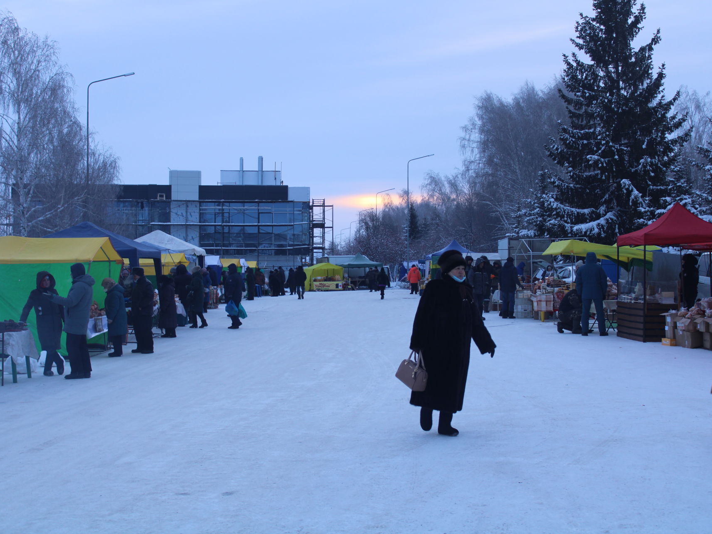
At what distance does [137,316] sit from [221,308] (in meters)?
17.4

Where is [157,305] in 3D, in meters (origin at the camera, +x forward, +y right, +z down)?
(17.82, -5.08, 0.98)

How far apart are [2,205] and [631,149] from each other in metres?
28.4

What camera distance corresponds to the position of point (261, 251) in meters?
72.4

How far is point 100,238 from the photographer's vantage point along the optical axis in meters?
13.8

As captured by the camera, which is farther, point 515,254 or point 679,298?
point 515,254

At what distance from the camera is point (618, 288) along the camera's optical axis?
16.8 metres

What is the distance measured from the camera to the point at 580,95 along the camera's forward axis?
34116mm

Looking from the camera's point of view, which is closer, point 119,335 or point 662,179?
point 119,335

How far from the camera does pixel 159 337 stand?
17.5 meters

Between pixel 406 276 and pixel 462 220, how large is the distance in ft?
36.5

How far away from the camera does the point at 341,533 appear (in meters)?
4.07

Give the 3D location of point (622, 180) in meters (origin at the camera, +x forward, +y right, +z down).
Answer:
(32.62, 12.31, -3.98)

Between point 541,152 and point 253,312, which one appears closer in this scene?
point 253,312

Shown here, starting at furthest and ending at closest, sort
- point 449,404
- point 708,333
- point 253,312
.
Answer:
point 253,312
point 708,333
point 449,404

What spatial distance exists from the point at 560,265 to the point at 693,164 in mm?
15589

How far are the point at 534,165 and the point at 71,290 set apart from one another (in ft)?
132

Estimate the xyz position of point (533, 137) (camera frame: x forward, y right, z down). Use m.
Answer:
(46.04, 11.61, -8.44)

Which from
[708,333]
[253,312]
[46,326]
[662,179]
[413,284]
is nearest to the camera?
[46,326]

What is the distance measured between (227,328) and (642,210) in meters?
21.5

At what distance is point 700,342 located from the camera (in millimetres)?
13435

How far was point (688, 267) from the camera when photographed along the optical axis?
16.6m

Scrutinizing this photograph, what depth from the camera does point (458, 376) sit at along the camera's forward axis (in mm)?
6423
